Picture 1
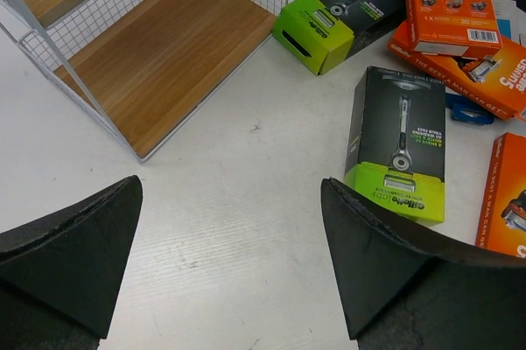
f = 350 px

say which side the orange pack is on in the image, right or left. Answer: right
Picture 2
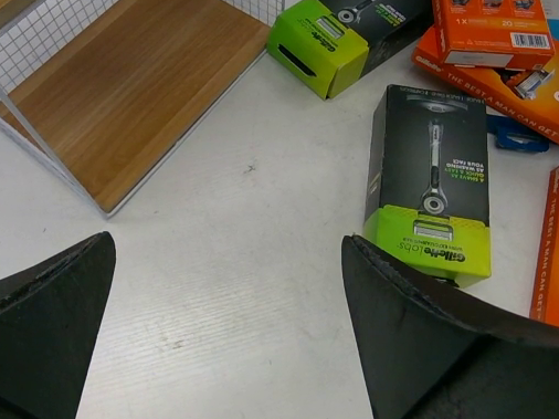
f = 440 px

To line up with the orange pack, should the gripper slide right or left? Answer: right
